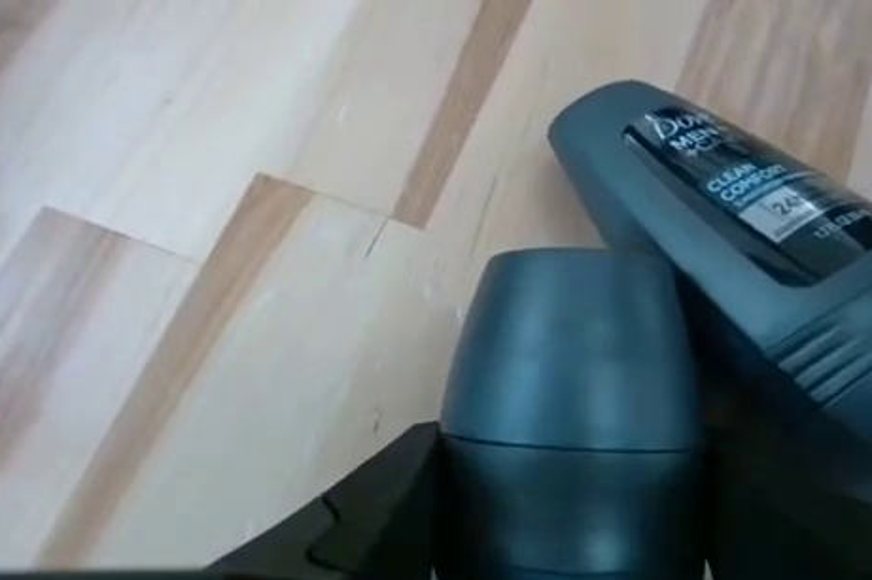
**Question:** Which way must you shift to be aligned with the labelled stick at (x=793, y=267): left or right?
**Answer:** right

**Question:** How much up or down, in gripper terms, separates the jaws' aim from the labelled stick at (x=793, y=267) in centimeters? Leave out the unit. Count down as positive.
**Answer:** -3.4

